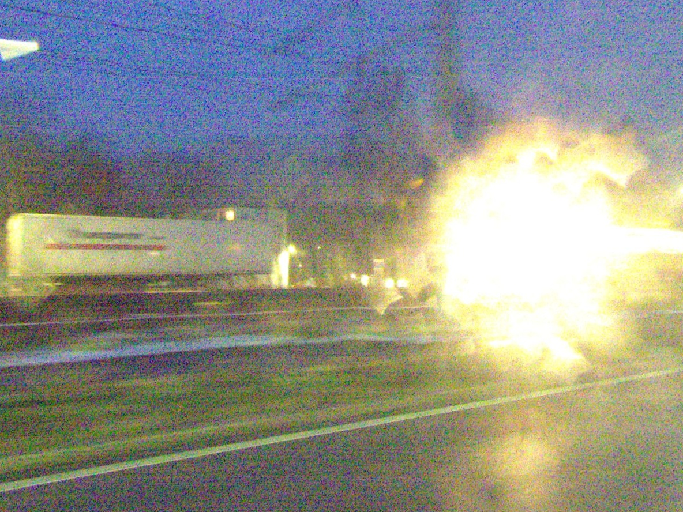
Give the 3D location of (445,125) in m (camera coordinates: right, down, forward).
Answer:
(2.16, -2.63, 12.13)

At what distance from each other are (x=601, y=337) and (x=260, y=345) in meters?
5.21

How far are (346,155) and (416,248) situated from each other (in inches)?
507

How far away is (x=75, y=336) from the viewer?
7744 mm

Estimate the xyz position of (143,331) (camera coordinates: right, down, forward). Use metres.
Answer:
(-2.96, 1.10, 8.27)

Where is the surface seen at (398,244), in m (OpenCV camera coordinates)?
(4.09, -0.81, 42.35)

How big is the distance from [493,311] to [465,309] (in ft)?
2.00

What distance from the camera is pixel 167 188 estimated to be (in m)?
42.0

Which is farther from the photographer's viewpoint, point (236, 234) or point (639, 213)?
point (236, 234)

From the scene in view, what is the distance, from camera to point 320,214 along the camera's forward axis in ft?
148

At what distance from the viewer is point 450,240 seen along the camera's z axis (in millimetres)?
12173

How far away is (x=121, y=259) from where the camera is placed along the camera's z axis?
90.5 feet

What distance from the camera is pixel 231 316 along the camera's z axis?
10.2 metres

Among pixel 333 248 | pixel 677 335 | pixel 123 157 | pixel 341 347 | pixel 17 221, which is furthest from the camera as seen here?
pixel 333 248

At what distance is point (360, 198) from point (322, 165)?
8.32 meters

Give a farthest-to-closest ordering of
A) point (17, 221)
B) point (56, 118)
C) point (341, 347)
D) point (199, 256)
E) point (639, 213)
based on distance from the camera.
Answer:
1. point (56, 118)
2. point (199, 256)
3. point (639, 213)
4. point (17, 221)
5. point (341, 347)

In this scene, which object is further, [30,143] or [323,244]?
[323,244]

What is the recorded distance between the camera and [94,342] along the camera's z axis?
24.3 feet

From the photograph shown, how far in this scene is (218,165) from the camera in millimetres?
43250

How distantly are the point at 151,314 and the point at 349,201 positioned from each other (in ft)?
128

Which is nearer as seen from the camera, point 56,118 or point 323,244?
point 56,118

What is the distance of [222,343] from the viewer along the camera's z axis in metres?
8.40

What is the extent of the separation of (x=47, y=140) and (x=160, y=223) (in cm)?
985
